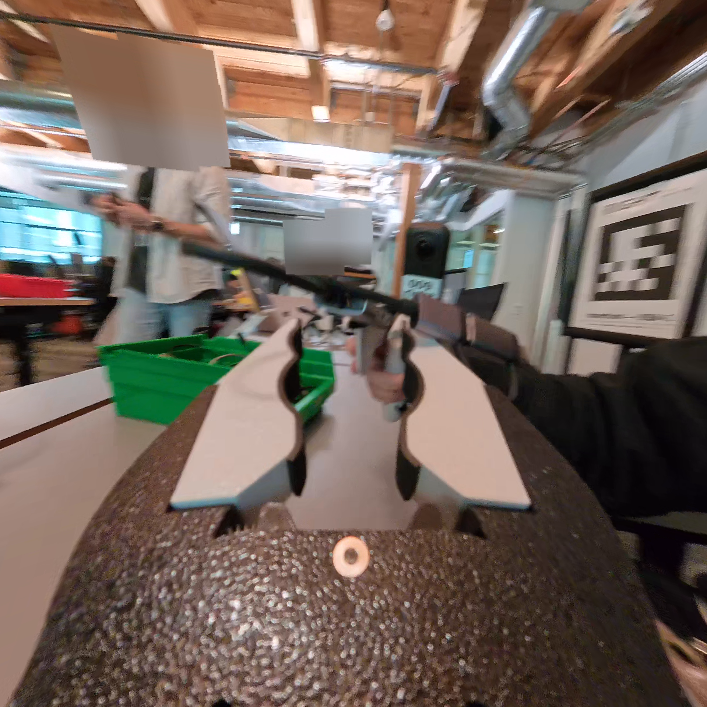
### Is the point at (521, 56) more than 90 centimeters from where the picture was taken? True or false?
true

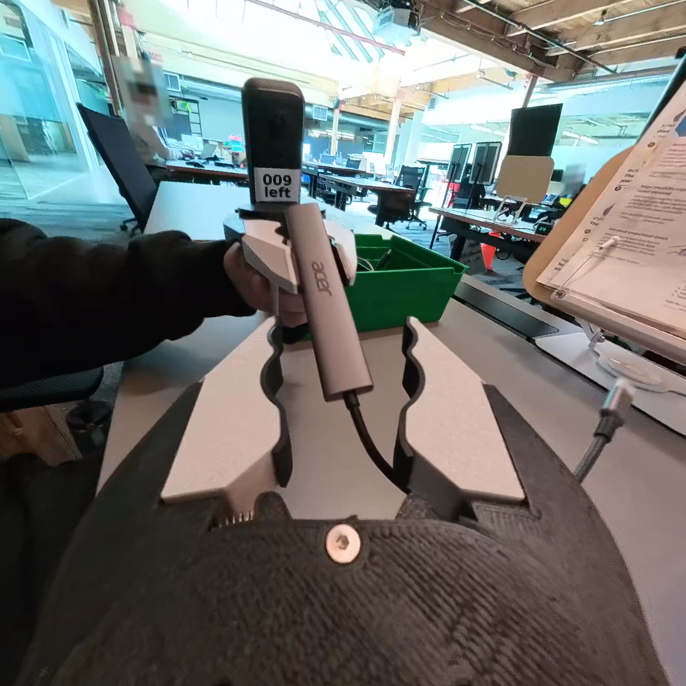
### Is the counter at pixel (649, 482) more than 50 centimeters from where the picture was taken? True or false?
false

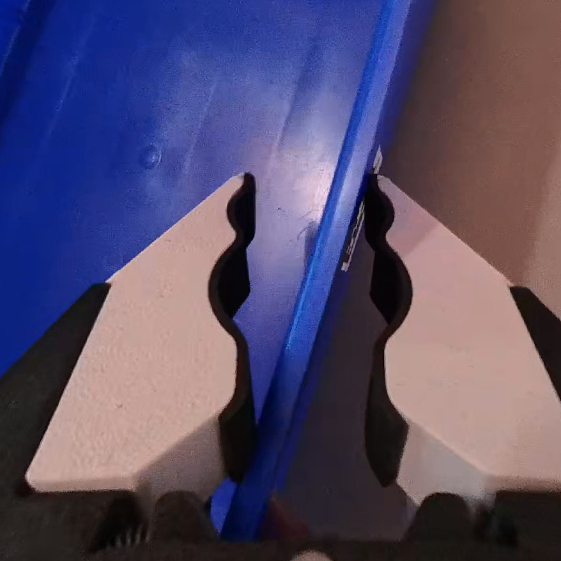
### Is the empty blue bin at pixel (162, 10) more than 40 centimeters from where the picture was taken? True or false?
false

